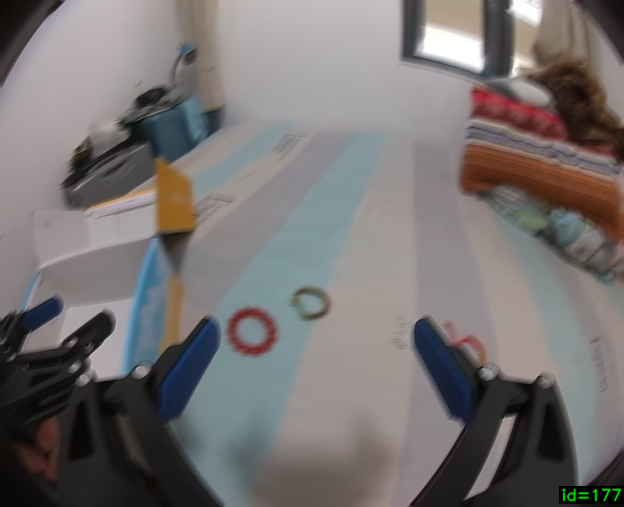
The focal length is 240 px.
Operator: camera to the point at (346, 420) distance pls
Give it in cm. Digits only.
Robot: 23.2
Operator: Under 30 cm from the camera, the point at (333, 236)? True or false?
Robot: false
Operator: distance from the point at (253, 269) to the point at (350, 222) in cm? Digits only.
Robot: 25.0
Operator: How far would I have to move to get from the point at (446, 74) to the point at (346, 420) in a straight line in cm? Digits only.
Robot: 127.0
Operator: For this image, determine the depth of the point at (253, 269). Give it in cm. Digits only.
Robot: 41.6
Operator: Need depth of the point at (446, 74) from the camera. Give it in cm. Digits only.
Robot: 75.3
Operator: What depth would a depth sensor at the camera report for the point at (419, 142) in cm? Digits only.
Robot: 97.6
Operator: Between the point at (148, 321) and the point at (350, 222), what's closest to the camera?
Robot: point at (148, 321)
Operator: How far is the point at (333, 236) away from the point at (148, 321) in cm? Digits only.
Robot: 38.0
